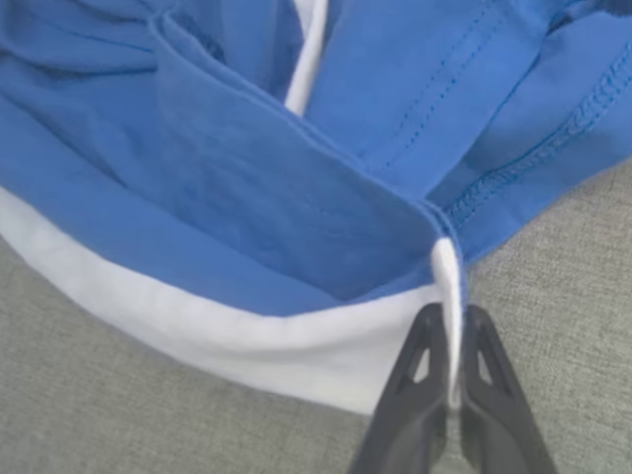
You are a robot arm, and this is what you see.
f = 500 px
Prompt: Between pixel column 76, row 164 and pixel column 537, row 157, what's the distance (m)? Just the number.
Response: 0.138

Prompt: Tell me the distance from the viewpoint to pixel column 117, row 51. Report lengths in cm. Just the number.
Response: 19.6

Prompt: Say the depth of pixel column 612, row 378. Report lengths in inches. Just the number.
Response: 4.5

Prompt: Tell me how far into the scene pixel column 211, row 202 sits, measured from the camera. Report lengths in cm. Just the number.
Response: 14.7

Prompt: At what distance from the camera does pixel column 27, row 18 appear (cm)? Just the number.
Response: 21.4

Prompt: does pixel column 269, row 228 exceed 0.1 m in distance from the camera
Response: Yes

